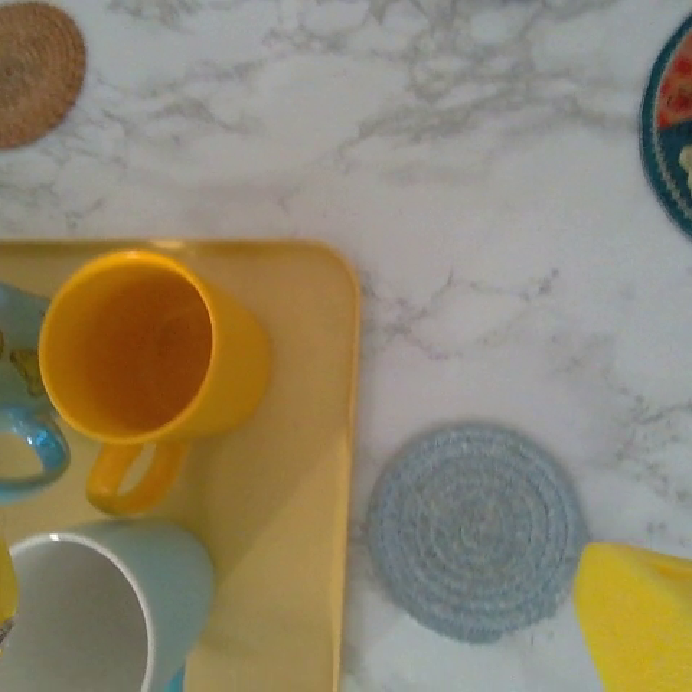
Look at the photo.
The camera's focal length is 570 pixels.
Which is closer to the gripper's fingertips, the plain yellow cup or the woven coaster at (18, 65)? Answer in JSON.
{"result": "plain yellow cup"}
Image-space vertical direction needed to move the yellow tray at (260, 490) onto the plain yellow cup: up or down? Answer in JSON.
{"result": "up"}
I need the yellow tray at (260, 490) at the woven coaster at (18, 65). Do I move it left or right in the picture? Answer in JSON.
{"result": "left"}
